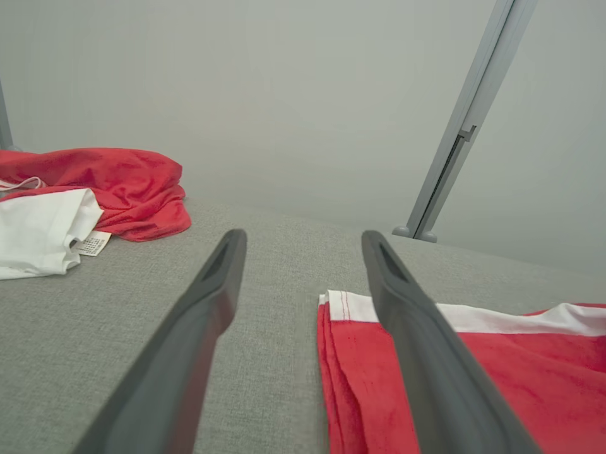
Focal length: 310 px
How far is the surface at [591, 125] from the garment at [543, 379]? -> ~63.7 cm.
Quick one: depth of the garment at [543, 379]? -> ~24.2 cm.
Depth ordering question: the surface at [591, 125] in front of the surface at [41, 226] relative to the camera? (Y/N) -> N.
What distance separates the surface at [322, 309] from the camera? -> ~28.1 cm.
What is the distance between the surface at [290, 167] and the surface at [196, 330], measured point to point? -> ~65.6 cm.
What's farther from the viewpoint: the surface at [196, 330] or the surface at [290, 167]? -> The surface at [290, 167].
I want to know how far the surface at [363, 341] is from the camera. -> ~25.1 cm.
